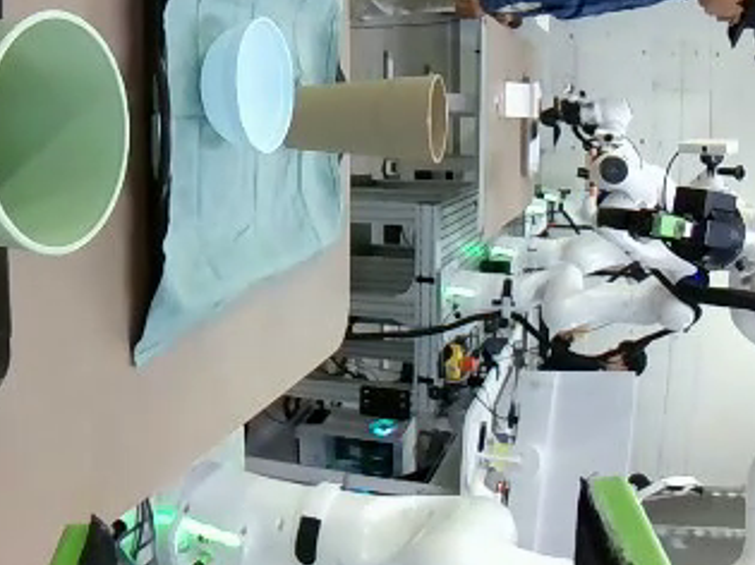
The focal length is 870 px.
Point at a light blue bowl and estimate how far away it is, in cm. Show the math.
Location: (250, 65)
Opposite edges: (248, 22), (248, 147)
Size in pixels = 147 − 22 = 125 px
Actual size ≈ 11.1 cm
Depth = focal length × actual size ÷ size in pixels = 870 × 11.1 ÷ 125 = 77.3 cm
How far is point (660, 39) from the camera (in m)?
5.52
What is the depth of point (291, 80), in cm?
85.0
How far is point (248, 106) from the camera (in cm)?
76.6
